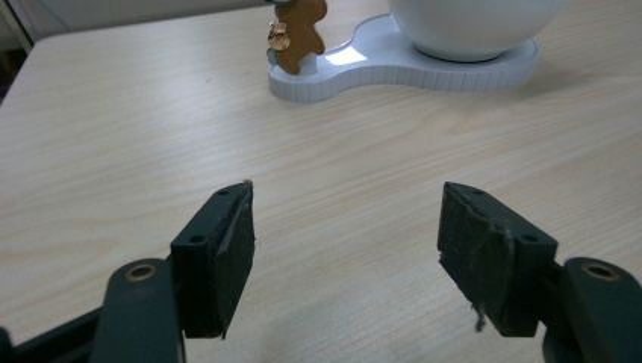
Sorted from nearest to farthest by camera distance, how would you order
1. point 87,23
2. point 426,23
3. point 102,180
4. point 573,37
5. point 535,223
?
point 535,223 → point 102,180 → point 426,23 → point 573,37 → point 87,23

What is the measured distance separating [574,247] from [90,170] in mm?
250

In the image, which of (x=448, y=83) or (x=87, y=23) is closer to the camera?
(x=448, y=83)

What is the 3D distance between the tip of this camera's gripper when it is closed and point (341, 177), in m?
0.068

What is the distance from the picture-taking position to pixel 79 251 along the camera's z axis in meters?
0.143

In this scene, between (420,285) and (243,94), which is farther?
(243,94)

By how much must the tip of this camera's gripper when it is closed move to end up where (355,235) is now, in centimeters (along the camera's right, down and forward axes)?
(0.5, 1.8, 3.6)

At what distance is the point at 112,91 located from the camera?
260mm

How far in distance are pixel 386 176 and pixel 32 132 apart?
233 mm

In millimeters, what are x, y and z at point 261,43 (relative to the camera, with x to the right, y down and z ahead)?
(-60, -143, 338)

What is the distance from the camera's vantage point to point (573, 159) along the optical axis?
0.191 metres

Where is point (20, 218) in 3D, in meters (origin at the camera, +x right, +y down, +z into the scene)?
(-0.145, 0.018, 0.158)

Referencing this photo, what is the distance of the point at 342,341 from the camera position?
0.373 ft

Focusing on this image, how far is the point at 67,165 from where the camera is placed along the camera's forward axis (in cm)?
18.9

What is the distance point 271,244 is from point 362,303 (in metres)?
0.047

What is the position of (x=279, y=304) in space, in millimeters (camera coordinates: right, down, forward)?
(-15, 47, 124)

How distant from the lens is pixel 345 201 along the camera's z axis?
0.165 meters

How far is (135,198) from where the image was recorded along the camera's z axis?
0.168 metres

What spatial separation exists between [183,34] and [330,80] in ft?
0.714

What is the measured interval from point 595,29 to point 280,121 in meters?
0.398

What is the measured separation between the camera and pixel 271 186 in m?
0.174

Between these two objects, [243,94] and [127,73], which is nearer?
[243,94]

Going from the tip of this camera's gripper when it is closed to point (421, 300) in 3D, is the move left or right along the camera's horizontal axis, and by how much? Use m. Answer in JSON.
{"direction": "right", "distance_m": 0.029}

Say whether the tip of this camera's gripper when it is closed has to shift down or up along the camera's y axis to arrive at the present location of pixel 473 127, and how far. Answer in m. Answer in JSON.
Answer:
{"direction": "up", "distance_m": 0.042}

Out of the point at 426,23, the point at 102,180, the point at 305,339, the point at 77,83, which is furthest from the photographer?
the point at 77,83

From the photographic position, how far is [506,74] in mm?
254

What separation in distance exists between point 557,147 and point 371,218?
0.441ft
